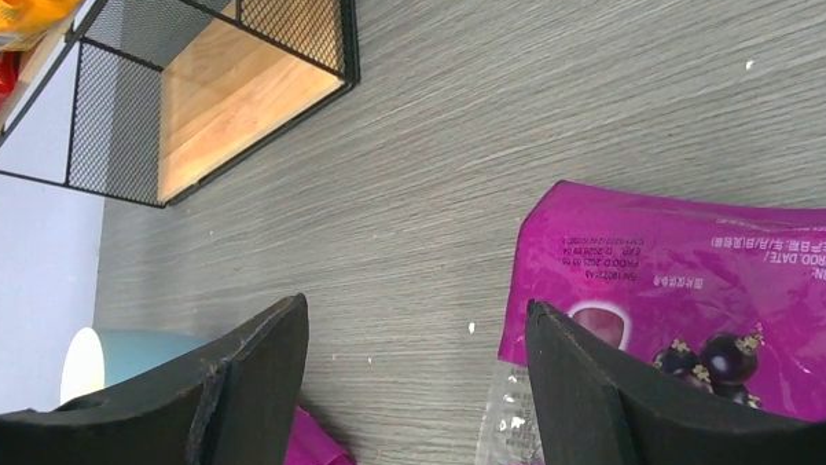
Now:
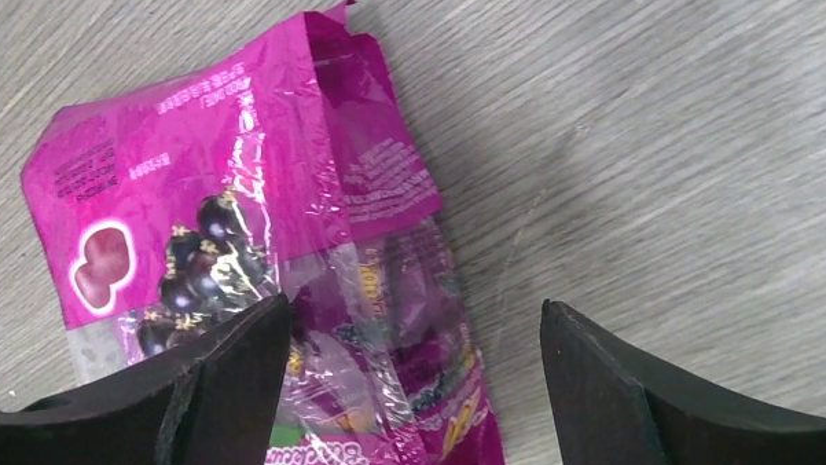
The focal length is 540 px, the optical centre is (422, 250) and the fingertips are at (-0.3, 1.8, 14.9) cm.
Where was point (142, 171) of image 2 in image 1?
[668, 282]
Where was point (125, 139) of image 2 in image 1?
[659, 248]
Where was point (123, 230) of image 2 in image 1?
[624, 320]
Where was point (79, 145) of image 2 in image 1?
[599, 228]
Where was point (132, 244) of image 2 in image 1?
[628, 335]
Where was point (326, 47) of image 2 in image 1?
out of view
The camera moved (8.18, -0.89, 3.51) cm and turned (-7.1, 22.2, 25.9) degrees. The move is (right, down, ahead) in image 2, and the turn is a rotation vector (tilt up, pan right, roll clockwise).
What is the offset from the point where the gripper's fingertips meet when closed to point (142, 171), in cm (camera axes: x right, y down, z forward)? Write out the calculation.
Match in image 1: (668, 282)
Lens distortion: small
Corrected for the turn = (668, 282) rotated by (7.1, -22.2, -25.9) degrees = (427, 159)
Shift in x = 427 - 142 = 285 px
Pixels from centre = 427 - 422 = 5 px
Depth = (focal length · move right - pixels from centre · move ahead) / shift = (540 · 8.18 - 5 · 3.51) / 285 = (4417.2 - 17.55) / 285 = 4399.65 / 285 = 15.4 cm
Right of the camera = (x - centre x) · depth / focal length = (142 - 422) · 15.4 / 540 = -8.0 cm
Down from the camera = (y - centre y) · depth / focal length = (171 - 250) · 15.4 / 540 = -2.3 cm
From the fingertips = (right, down, depth) - fingertips = (-8.0, -2.3, 15.4) - (-0.3, 1.8, 14.9) = (-7.7, -4.1, 0.5) cm
Between the fingers? no
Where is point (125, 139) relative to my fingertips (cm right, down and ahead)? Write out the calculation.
Match in image 1: (659, 248)
Lens distortion: small
Corrected for the turn = (659, 248) rotated by (7.1, -22.2, -25.9) degrees = (407, 133)
Shift in x = 407 - 125 = 282 px
Pixels from centre = 407 - 422 = -15 px
Depth = (focal length · move right - pixels from centre · move ahead) / shift = (540 · 8.18 - (-15) · 3.51) / 282 = (4417.2 - (-52.65)) / 282 = 4469.85 / 282 = 15.9 cm
Right of the camera = (x - centre x) · depth / focal length = (125 - 422) · 15.9 / 540 = -8.7 cm
Down from the camera = (y - centre y) · depth / focal length = (139 - 250) · 15.9 / 540 = -3.3 cm
From the fingertips = (right, down, depth) - fingertips = (-8.7, -3.3, 15.9) - (-0.3, 1.8, 14.9) = (-8.4, -5.1, 1.0) cm
Between the fingers? no
